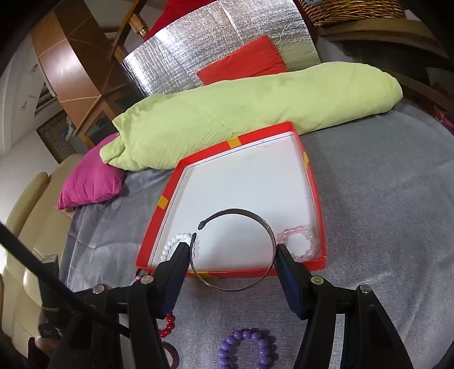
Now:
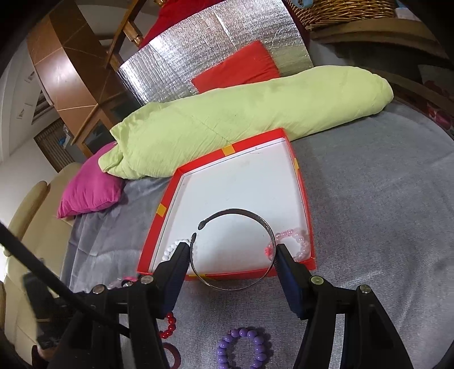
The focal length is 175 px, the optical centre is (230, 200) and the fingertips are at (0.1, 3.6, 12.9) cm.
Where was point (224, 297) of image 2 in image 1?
[226, 296]
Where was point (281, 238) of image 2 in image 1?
[289, 234]
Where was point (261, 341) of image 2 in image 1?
[266, 344]
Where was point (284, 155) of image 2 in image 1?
[292, 149]
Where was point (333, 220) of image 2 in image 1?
[343, 217]
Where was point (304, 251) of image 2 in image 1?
[314, 249]
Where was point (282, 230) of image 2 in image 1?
[290, 227]
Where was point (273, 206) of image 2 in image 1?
[281, 201]
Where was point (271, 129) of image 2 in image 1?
[279, 122]
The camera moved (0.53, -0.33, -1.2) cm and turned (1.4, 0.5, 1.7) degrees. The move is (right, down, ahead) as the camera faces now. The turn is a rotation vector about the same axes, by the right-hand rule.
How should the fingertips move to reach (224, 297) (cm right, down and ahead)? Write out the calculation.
Same point in image 1: (226, 296)
Lens distortion: too large to triangulate
Depth ≈ 17.9 cm
Right of the camera ≈ -0.7 cm
Down from the camera ≈ 11.2 cm
From the fingertips = (right, down, depth) - fingertips = (-0.7, 11.2, 17.9) - (0.1, 3.6, 12.9) = (-0.8, 7.6, 5.0) cm
Would closing now pinch that exact spot? no
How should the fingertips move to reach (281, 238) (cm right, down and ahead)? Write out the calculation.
Same point in image 1: (289, 234)
Lens distortion: small
With the camera's turn undone = (289, 234) rotated by (-1.4, -0.5, -1.7) degrees = (289, 237)
Disparity in x = 289 - 281 = 8 px, too small to triangulate
Depth ≈ 18.9 cm
Right of the camera ≈ 5.8 cm
Down from the camera ≈ 4.3 cm
From the fingertips = (right, down, depth) - fingertips = (5.8, 4.3, 18.9) - (0.1, 3.6, 12.9) = (5.7, 0.7, 6.0) cm
Would closing now pinch that exact spot? no
